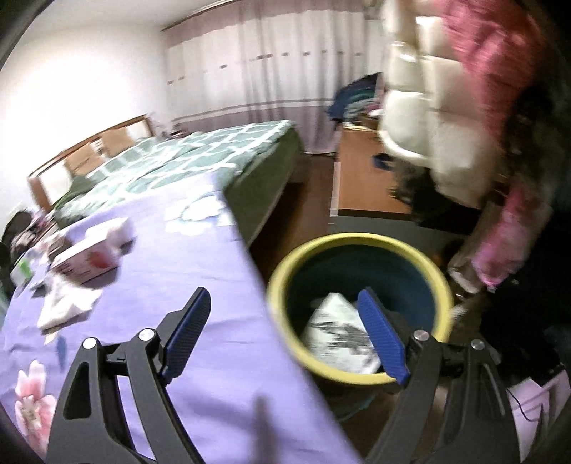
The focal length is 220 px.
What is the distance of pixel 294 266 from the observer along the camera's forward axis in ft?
0.994

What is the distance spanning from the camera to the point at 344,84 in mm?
2371

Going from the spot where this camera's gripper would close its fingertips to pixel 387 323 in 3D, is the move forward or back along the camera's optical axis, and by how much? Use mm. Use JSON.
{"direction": "back", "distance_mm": 51}

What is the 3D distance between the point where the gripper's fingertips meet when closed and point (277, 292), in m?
0.139

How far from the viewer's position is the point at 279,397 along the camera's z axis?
0.121 meters

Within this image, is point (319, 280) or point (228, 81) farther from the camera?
point (228, 81)

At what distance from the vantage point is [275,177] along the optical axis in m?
1.474

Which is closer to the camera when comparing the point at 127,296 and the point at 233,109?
the point at 127,296

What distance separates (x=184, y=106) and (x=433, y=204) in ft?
12.147

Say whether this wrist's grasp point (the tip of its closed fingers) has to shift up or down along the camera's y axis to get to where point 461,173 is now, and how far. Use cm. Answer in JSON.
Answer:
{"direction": "up", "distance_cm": 11.9}

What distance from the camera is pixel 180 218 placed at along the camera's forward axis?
0.333 meters

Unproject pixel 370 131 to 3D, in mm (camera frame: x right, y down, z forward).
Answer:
(704, -819, 1528)

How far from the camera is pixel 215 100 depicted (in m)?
2.751

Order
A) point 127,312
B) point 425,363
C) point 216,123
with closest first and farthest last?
point 425,363
point 127,312
point 216,123

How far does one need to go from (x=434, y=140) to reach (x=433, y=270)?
18.9cm

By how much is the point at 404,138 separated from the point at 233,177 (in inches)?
31.53

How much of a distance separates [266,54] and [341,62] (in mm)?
1015

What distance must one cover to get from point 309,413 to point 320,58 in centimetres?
318.5

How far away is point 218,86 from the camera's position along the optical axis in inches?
102.96

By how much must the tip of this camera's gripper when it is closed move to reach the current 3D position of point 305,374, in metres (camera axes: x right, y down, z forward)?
(0.015, 0.067, 0.008)

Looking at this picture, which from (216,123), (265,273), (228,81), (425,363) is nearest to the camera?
(425,363)

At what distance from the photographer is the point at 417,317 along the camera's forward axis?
0.886 feet

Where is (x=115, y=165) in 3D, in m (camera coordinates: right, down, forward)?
(-1.764, -0.720, 1.713)

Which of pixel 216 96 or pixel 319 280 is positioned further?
pixel 216 96

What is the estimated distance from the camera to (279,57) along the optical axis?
2.242 m

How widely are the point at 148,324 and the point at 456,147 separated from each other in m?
0.429

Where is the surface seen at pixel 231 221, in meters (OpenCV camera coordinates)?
(-0.077, -0.019, 0.317)
